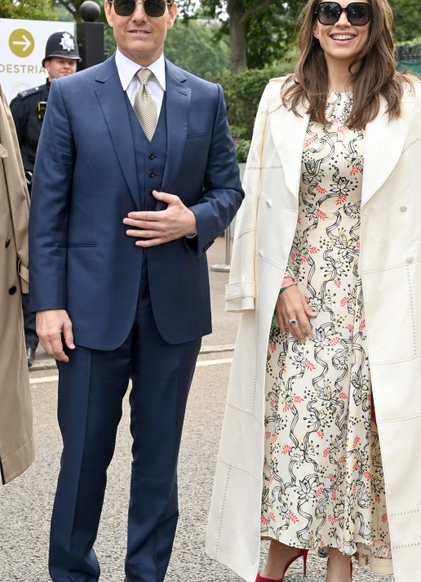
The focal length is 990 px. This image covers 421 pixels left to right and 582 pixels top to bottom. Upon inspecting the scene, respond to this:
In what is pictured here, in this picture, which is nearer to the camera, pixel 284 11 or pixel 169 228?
pixel 169 228

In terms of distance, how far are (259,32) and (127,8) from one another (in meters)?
29.2

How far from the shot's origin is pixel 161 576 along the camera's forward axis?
11.0 feet

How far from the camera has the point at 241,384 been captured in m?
3.46

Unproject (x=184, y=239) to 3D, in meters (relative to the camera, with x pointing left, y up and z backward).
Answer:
(0.08, 0.17, -3.22)

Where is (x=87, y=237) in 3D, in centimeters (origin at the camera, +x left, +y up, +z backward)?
(38, 17, -310)

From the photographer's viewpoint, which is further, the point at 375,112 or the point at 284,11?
the point at 284,11

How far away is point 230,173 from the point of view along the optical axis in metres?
3.34

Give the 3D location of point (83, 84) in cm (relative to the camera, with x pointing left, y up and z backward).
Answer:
(40, 64, -311)

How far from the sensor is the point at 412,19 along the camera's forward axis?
32.6 metres

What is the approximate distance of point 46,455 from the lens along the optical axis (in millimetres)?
5247

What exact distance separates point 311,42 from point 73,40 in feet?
15.2

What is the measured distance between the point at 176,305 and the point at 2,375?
23.5 inches

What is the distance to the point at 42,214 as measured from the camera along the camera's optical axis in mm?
3037

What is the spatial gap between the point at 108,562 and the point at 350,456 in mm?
1153

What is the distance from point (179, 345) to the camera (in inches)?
128

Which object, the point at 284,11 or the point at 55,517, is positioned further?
the point at 284,11

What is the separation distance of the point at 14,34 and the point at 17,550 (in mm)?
6229

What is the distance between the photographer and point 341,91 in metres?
3.35

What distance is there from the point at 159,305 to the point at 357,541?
3.44 ft

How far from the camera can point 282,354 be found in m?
3.39
